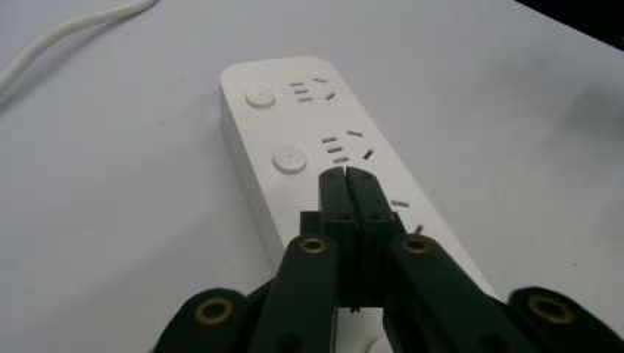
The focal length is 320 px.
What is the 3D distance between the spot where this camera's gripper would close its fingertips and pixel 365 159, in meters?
0.036

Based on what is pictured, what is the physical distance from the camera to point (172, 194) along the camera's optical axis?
151 millimetres

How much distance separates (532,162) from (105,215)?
0.804 feet

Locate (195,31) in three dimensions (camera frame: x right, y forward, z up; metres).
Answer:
(-0.086, 0.235, 0.107)

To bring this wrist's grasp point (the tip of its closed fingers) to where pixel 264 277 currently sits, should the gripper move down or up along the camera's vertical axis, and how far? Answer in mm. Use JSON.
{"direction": "down", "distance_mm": 36}

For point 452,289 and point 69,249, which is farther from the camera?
point 69,249

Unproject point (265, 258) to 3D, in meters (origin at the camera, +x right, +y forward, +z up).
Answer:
(-0.020, 0.140, -0.036)

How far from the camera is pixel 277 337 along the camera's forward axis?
1.87 inches

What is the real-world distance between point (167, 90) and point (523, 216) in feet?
0.721

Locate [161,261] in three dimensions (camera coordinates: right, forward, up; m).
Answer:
(-0.062, 0.132, -0.035)

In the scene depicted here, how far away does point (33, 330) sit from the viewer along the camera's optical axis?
11.1 centimetres

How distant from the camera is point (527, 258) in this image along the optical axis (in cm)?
16.1

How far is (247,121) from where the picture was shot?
14.6cm

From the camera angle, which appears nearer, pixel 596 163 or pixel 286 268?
pixel 286 268

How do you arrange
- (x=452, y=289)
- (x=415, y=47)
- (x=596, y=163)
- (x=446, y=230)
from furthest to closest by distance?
(x=415, y=47), (x=596, y=163), (x=446, y=230), (x=452, y=289)

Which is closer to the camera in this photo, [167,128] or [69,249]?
[69,249]

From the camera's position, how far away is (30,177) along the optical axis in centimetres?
14.5

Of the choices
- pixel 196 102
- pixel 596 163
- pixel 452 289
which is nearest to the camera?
pixel 452 289

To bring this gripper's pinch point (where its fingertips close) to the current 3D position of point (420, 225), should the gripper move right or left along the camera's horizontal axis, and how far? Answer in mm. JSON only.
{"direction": "right", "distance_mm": 33}

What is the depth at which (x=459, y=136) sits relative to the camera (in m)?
0.210

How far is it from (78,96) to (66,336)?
5.13 inches

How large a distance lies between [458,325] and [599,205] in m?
0.208

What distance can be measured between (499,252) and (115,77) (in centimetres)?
23.9

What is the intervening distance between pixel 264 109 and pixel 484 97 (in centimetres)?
18.1

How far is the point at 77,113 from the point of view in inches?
6.74

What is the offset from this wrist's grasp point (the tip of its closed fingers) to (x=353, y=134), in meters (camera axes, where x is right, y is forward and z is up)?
(0.010, 0.039, 0.026)

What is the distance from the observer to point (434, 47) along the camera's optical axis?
0.904ft
